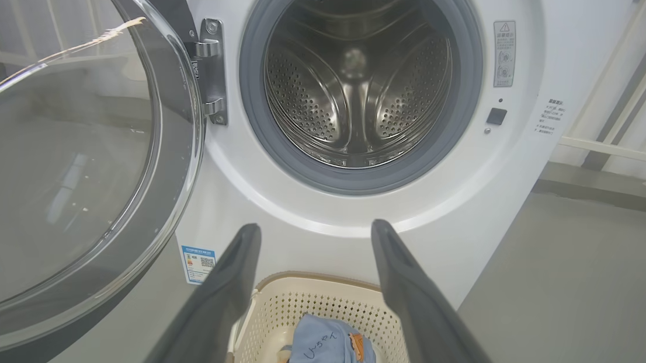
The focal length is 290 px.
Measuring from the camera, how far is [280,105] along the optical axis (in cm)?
44.6

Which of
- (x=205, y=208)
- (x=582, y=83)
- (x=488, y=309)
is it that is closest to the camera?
(x=582, y=83)

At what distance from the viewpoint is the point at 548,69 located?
1.189 ft

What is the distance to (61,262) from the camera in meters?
0.261

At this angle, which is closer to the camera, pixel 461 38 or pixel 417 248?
pixel 461 38

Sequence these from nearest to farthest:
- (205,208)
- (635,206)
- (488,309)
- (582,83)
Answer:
(582,83) < (205,208) < (488,309) < (635,206)

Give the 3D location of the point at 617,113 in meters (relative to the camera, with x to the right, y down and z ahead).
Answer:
(1.359, -0.317, 1.293)

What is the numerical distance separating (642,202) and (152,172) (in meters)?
1.889

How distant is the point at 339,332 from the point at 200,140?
366 millimetres

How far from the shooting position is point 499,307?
26.92 inches

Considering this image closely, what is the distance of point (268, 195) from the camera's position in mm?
504

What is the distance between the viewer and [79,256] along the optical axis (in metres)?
0.271

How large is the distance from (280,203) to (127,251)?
26.9 cm

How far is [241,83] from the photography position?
0.418 meters

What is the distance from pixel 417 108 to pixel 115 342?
664 mm

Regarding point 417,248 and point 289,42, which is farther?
point 417,248

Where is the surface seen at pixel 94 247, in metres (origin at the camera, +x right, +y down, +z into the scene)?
(-0.224, 0.065, 0.278)

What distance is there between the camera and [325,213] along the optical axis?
1.683 ft

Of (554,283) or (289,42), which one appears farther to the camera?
(554,283)

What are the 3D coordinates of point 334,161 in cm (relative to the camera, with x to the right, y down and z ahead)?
(2.0, -3.3, 48.6)

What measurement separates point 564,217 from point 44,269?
1.492m

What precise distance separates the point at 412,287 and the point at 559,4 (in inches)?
16.71

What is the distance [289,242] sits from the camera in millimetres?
528
